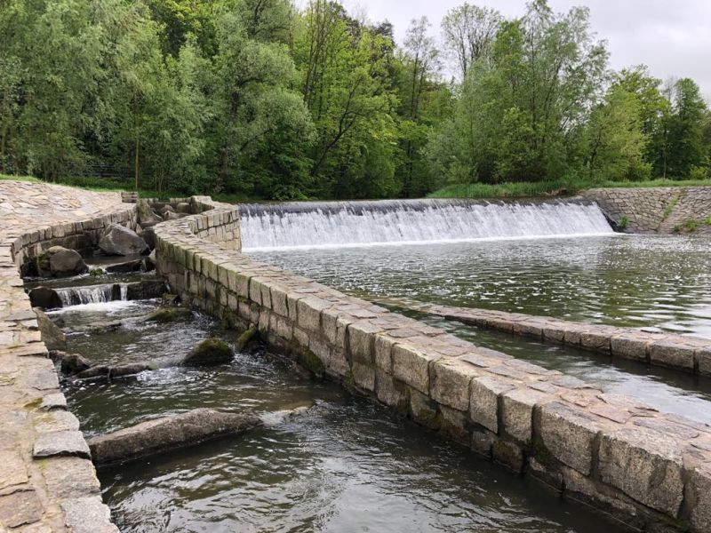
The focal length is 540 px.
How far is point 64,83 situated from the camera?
2058cm

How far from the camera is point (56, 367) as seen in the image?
5598 mm

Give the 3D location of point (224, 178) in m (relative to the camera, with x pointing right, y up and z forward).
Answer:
(-7.07, 4.77, 29.09)

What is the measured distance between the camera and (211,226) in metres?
13.9

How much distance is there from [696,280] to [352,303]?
29.4 feet

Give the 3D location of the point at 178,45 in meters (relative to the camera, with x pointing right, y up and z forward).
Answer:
(-11.14, 13.88, 33.88)

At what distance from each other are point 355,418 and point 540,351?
3033mm

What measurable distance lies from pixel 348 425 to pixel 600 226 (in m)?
24.0

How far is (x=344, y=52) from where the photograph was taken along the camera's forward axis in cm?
3522

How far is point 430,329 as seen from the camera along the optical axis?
5.01 metres

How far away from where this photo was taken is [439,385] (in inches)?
158

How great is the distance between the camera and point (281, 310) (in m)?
6.11

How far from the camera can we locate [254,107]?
2762cm

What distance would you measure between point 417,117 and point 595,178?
1800 cm

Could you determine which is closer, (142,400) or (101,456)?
(101,456)

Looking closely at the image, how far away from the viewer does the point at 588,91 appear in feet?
106

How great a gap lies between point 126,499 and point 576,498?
270cm

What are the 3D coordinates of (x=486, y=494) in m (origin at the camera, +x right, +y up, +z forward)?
(0.82, -1.43, 3.37)

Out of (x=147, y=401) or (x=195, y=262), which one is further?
(x=195, y=262)

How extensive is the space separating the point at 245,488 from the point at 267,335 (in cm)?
304

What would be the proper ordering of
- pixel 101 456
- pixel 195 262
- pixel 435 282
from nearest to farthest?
1. pixel 101 456
2. pixel 195 262
3. pixel 435 282

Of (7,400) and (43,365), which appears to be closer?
(7,400)

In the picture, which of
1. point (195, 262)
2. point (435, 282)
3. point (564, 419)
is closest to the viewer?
point (564, 419)
